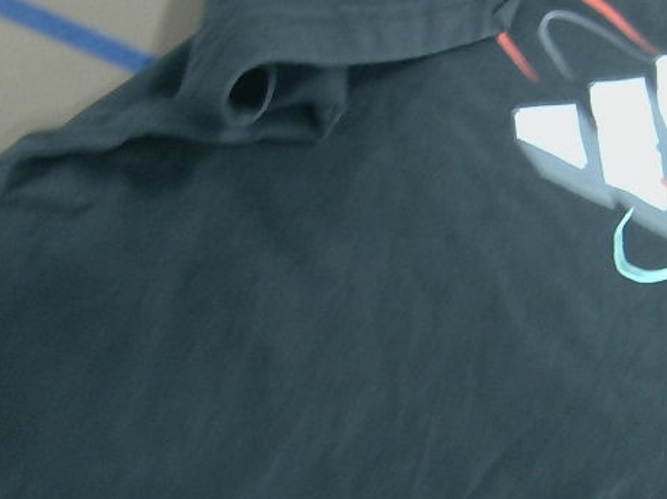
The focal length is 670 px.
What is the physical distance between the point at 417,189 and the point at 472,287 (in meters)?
0.05

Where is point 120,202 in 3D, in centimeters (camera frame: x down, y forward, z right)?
(-1.7, 24.2, -7.6)

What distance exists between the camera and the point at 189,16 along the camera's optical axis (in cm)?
27.0

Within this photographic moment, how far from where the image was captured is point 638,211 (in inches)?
13.00

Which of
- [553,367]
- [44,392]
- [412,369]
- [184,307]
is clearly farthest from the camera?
[553,367]

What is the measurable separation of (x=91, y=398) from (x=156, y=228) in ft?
0.21

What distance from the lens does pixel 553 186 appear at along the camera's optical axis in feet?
1.03

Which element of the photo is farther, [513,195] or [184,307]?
[513,195]

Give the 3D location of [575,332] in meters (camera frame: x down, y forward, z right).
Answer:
(0.037, 0.298, 0.108)

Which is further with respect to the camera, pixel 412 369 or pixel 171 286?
pixel 412 369

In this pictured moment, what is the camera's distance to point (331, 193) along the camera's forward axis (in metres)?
0.27

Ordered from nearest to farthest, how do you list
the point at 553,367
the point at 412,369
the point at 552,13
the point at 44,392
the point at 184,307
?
the point at 44,392 → the point at 184,307 → the point at 412,369 → the point at 553,367 → the point at 552,13

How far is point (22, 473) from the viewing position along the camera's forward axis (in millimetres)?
211

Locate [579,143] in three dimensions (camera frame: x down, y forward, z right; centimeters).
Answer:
(-5.1, 32.7, 11.9)

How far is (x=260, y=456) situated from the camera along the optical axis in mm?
237

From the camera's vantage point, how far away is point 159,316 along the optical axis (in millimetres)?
237

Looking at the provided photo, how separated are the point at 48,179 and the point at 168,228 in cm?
4.3

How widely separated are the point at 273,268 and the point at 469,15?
5.97 inches

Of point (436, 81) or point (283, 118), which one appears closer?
point (283, 118)

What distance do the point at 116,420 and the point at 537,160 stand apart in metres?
0.21

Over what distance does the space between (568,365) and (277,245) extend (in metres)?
0.14

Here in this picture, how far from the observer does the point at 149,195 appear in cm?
24.6

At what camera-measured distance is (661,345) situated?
1.032ft
